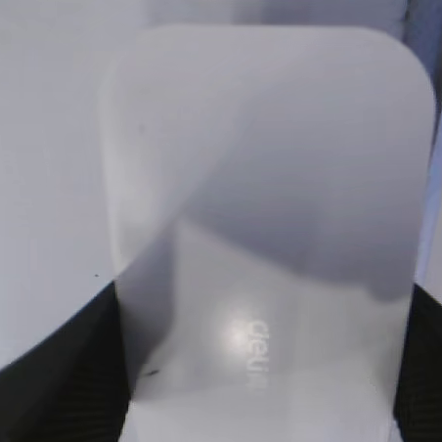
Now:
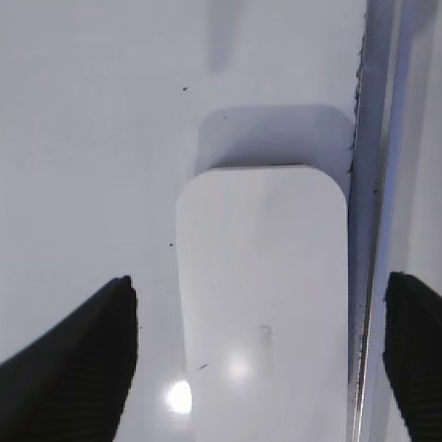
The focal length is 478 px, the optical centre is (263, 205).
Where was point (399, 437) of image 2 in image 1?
hidden
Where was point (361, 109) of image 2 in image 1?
out of view
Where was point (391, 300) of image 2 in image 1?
on the gripper
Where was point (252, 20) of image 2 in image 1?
out of view
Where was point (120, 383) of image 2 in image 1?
on the gripper
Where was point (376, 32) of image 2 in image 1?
out of view
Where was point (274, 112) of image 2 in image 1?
out of view
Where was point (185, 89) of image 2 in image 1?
out of view
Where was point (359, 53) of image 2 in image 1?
out of view
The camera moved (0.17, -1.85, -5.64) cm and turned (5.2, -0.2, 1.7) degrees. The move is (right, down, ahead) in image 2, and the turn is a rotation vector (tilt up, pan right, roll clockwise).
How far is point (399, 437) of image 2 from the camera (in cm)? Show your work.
In image 1: hidden, so can't triangulate
Estimated depth ≈ 22.7 cm
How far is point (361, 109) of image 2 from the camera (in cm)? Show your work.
In image 1: out of view, so can't triangulate
Estimated depth ≈ 17.6 cm
